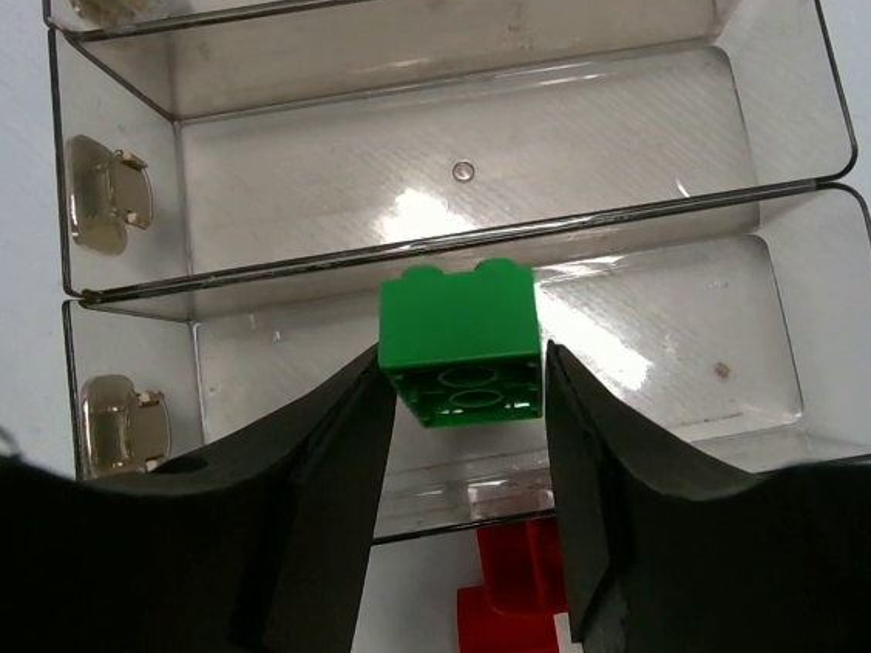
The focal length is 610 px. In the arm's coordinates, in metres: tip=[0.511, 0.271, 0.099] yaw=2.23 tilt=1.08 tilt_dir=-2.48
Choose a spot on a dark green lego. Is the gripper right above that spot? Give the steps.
Dark green lego: pixel (459, 321)
Spot straight below the gripper: (469, 358)
Gap right in the image ≈ -0.001 m
Gap up in the image ≈ 0.005 m
Image right, in the arm's axes = (cos(yaw), sin(yaw)) = (cos(2.23), sin(2.23)) = (-0.612, 0.790)
Image up, in the arm's axes = (-sin(yaw), cos(yaw)) = (-0.790, -0.612)
Move = gap right · image right + gap up · image up = -0.001 · (-0.612, 0.790) + 0.005 · (-0.790, -0.612) = (-0.003, -0.004) m
Goal = tip + move = (0.511, 0.271) + (-0.003, -0.004) = (0.508, 0.267) m
Distance to move = √((-0.003)² + (-0.004)²) = 0.005 m
Lined up (within 0.02 m)? 0.005 < 0.02, so yes
